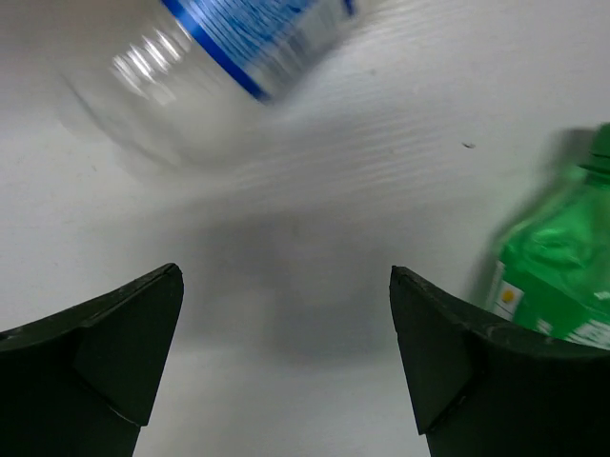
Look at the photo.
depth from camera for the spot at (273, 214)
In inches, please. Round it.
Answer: 7 in
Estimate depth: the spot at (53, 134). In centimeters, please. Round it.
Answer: 16 cm
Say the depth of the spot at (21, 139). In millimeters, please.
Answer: 165 mm
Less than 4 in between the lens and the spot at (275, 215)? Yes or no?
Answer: No
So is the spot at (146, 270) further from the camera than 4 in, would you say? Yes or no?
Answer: Yes
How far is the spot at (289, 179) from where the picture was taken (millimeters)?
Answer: 171 mm
